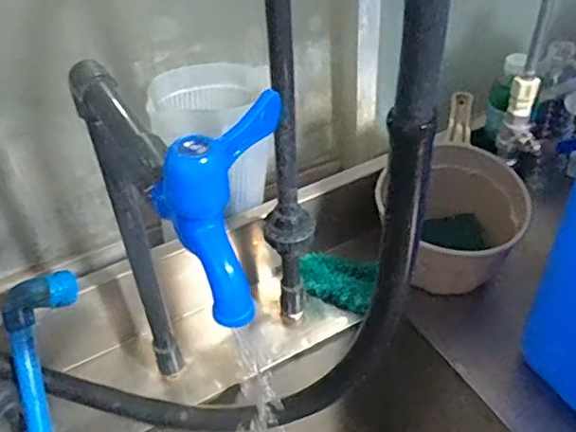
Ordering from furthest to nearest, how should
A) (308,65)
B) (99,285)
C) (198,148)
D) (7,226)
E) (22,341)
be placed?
1. (308,65)
2. (7,226)
3. (99,285)
4. (22,341)
5. (198,148)

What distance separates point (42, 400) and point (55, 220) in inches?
9.32

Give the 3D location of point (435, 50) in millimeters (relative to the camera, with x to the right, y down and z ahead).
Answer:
(68, -76, 271)

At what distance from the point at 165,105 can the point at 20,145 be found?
161 millimetres

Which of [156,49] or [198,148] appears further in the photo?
[156,49]

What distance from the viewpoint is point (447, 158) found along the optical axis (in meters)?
0.725

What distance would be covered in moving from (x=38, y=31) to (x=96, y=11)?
0.061 m

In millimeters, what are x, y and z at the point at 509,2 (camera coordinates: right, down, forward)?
(416, -402, 1110)

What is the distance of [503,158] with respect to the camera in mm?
710

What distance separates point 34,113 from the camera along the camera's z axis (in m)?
0.626

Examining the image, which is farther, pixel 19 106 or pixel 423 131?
pixel 19 106

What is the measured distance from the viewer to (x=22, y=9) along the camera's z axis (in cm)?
57.7

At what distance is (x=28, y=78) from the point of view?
60.7 cm

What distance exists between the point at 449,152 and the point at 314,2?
243 mm

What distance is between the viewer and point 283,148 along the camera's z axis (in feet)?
1.714

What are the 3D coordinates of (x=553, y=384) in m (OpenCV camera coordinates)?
(0.254, 0.160, 0.563)

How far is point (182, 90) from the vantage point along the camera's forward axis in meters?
0.677

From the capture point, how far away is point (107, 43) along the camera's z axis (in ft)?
2.063

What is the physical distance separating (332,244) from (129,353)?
0.267 meters

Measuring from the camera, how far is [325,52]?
0.739 meters

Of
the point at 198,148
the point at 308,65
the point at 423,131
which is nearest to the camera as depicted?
the point at 198,148

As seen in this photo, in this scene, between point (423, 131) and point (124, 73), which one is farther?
point (124, 73)

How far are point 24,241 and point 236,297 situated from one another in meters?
0.513
